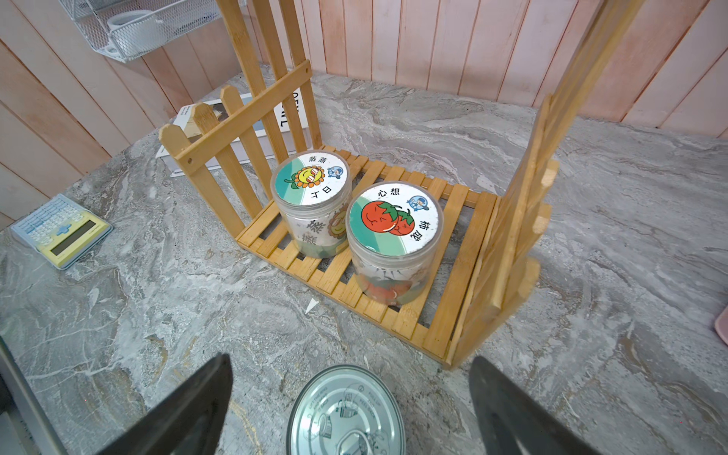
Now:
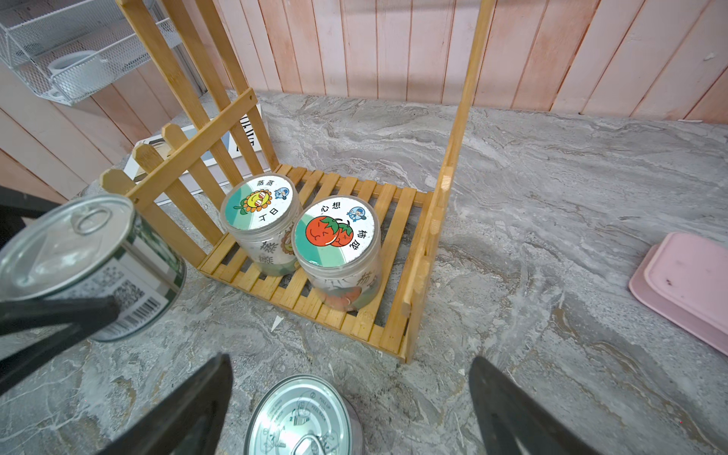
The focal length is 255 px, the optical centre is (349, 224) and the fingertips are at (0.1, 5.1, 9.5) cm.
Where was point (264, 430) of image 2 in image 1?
[308, 416]
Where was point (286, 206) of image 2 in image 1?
[340, 186]
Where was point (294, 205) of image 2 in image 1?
[347, 186]
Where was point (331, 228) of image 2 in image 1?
[390, 215]
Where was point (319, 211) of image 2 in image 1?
[376, 195]
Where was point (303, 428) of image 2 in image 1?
[350, 422]
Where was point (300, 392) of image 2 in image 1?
[348, 383]
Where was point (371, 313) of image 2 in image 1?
[414, 311]
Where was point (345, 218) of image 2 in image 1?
[406, 206]
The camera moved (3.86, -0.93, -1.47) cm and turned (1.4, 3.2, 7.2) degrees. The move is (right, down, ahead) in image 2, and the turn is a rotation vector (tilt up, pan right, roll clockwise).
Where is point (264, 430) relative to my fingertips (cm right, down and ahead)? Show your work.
In image 1: (308, 416)
Lens distortion: small
Corrected for the turn = (308, 416) rotated by (-1.4, -3.2, -7.2) degrees = (318, 432)
Disparity in x = 318 - 264 = 54 px
Pixels from centre = 318 - 349 = -31 px
Depth = (focal length × move right - pixels from centre × move ahead) / disparity = (255 × 3.86 - (-31) × (-1.47)) / 54 = (984.3 - 45.57) / 54 = 938.73 / 54 = 17.4 cm
Right of the camera ≈ -5.8 cm
Down from the camera ≈ 13.2 cm
From the fingertips = (right, down, depth) - fingertips = (-5.8, 13.2, 17.4) - (0.1, 5.1, 9.5) = (-5.9, 8.1, 7.9) cm
Between the fingers? no
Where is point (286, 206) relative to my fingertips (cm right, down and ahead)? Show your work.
In image 1: (340, 186)
Lens distortion: small
Corrected for the turn = (340, 186) rotated by (-1.4, -3.2, -7.2) degrees = (321, 195)
Disparity in x = 321 - 286 = 35 px
Pixels from centre = 321 - 349 = -28 px
Depth = (focal length × move right - pixels from centre × move ahead) / disparity = (255 × 3.86 - (-28) × (-1.47)) / 35 = (984.3 - 41.16) / 35 = 943.14 / 35 = 26.9 cm
Right of the camera ≈ -6.6 cm
Down from the camera ≈ -1.7 cm
From the fingertips = (right, down, depth) - fingertips = (-6.6, -1.7, 26.9) - (0.1, 5.1, 9.5) = (-6.7, -6.8, 17.4) cm
Between the fingers? no
